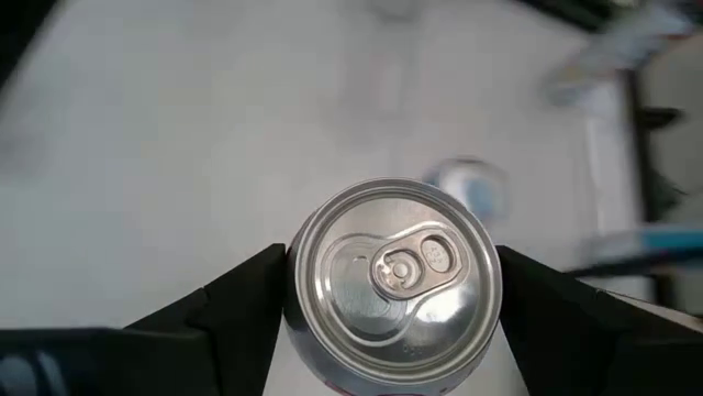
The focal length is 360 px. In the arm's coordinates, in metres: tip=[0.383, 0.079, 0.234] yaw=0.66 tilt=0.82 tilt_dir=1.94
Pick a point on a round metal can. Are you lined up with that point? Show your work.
Round metal can: at (391, 309)
Where the gripper would land if lowered straight down: (389, 260)
Error right in the picture ≈ -0.006 m
Error up in the picture ≈ -0.017 m
Picture right, in the arm's axes = (cos(yaw), sin(yaw)) = (cos(0.66), sin(0.66)) = (0.790, 0.613)
Picture up, in the arm's axes = (-sin(yaw), cos(yaw)) = (-0.613, 0.790)
Move = error right × picture right + error up × picture up = -0.006 × (0.790, 0.613) + (-0.017) × (-0.613, 0.790) = (0.006, -0.017) m
Target = tip + move = (0.383, 0.079) + (0.006, -0.017) = (0.389, 0.062) m
Distance to move = √(0.006² + (-0.017)²) = 0.018 m
Lined up (within 0.02 m)? 0.018 < 0.02, so yes
